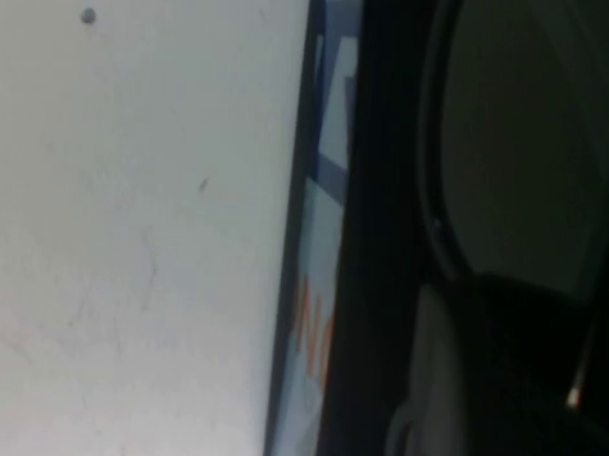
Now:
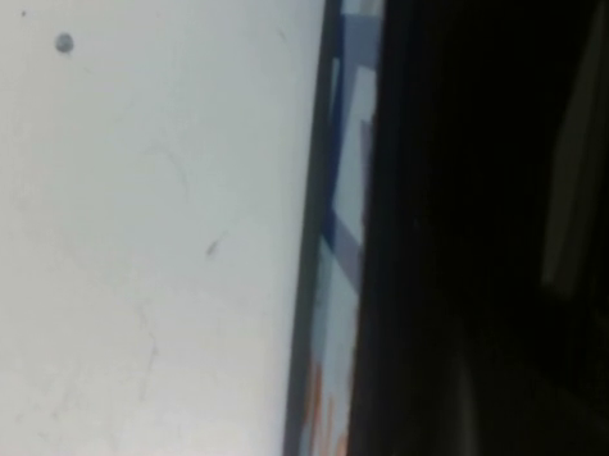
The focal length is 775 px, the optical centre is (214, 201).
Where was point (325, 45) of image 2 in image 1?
[310, 24]
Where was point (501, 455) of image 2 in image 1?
on the gripper
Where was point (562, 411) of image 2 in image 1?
on the gripper
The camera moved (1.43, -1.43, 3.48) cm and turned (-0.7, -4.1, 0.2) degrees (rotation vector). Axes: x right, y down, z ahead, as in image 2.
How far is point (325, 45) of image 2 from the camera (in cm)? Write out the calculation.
Same point in image 1: (310, 24)
Lens distortion: small
With the camera's turn undone = (310, 24) rotated by (0.7, 4.1, -0.2) degrees = (367, 11)
Disparity in x = 367 - 325 = 42 px
Pixels from centre = 367 - 214 = 153 px
Depth = (focal length * move right - pixels from centre * move ahead) / disparity = (775 * 1.43 - 153 * 3.48) / 42 = (1108.25 - 532.44) / 42 = 575.81 / 42 = 13.7 cm
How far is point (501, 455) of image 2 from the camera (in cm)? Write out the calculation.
Same point in image 1: it moves with the camera, so can't triangulate
Depth ~ 7.1 cm
